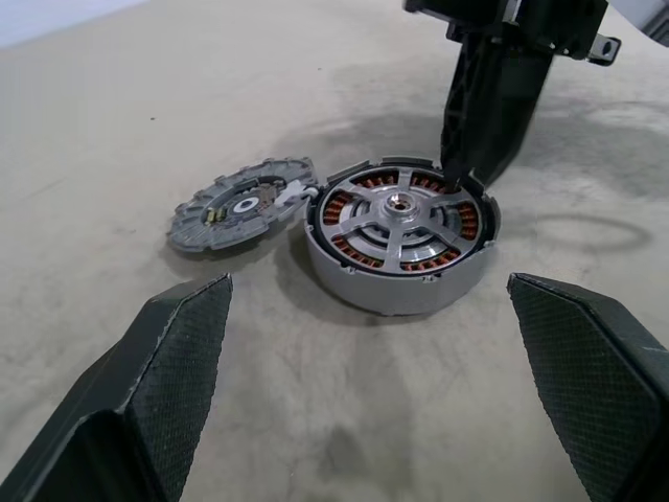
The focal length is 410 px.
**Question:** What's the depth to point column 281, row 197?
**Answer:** Around 18.6 cm.

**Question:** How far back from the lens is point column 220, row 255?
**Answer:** Around 19.3 cm.

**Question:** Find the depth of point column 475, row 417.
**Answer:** Around 13.3 cm.

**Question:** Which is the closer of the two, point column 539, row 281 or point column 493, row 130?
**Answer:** Point column 539, row 281.

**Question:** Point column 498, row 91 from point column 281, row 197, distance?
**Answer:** Around 10.4 cm.

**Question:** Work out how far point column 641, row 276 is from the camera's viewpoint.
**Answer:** Around 17.4 cm.

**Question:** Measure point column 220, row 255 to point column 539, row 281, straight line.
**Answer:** Around 14.3 cm.

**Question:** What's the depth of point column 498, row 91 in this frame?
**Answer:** Around 16.9 cm.

